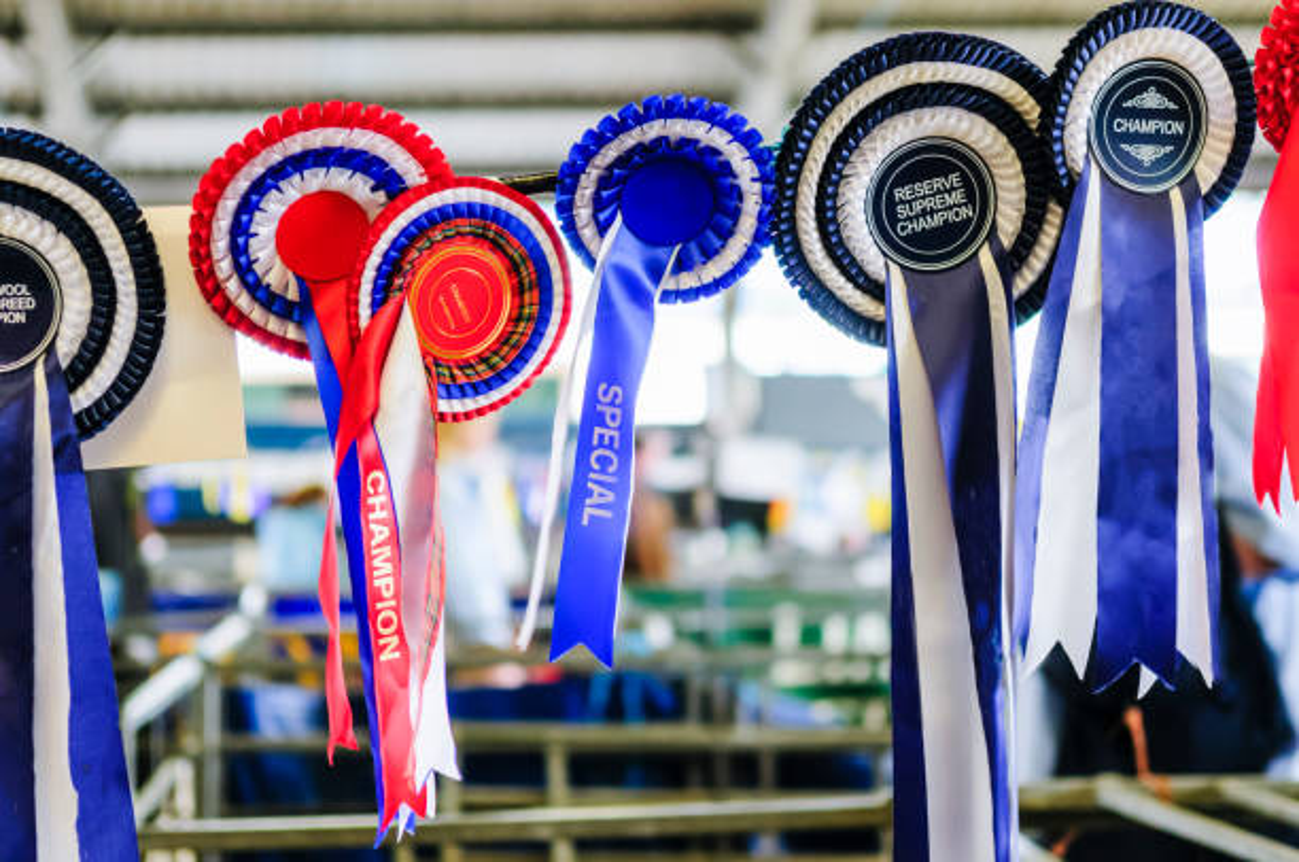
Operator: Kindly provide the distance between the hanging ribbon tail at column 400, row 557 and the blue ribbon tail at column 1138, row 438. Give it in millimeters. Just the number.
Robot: 399
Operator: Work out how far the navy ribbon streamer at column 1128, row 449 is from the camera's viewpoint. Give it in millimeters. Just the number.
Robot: 939
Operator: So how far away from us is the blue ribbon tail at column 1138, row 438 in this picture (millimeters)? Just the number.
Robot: 939
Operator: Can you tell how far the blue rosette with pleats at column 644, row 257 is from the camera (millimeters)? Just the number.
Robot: 939
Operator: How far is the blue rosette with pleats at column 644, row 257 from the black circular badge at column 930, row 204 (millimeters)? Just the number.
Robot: 160
